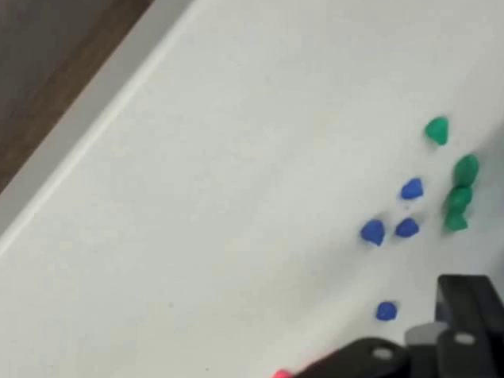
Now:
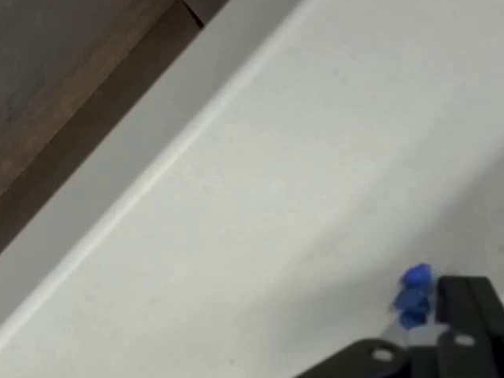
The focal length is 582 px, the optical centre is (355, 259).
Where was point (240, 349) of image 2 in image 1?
[178, 294]
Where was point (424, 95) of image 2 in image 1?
[312, 75]
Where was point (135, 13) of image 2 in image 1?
[119, 14]
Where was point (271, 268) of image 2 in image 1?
[197, 224]
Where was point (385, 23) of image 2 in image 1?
[268, 16]
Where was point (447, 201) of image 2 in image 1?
[348, 165]
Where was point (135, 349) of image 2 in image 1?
[86, 292]
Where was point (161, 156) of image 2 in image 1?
[91, 129]
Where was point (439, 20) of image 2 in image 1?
[316, 12]
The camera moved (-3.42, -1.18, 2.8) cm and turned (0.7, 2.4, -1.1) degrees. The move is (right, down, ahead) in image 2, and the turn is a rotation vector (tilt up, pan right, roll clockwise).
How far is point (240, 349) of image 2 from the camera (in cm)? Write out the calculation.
Same point in image 1: (178, 294)
Lens distortion: small
With the camera's turn undone = (178, 294) rotated by (-0.7, -2.4, 1.1) degrees = (150, 298)
Shift in x = 150 − 240 = -90 px
Pixels from centre = 150 − 355 = -205 px
Depth = (focal length × move right − pixels from centre × move ahead) ÷ shift = (582 × (-3.42) − (-205) × 2.8) ÷ (-90) = (-1990.44 − (-574)) ÷ (-90) = -1416.44 ÷ (-90) = 15.7 cm
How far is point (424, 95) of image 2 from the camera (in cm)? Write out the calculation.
Same point in image 1: (312, 75)
Lens distortion: small
With the camera's turn undone = (312, 75) rotated by (-0.7, -2.4, 1.1) degrees = (291, 81)
Shift in x = 291 − 424 = -133 px
Pixels from centre = 291 − 355 = -64 px
Depth = (focal length × move right − pixels from centre × move ahead) ÷ shift = (582 × (-3.42) − (-64) × 2.8) ÷ (-133) = (-1990.44 − (-179.2)) ÷ (-133) = -1811.24 ÷ (-133) = 13.6 cm
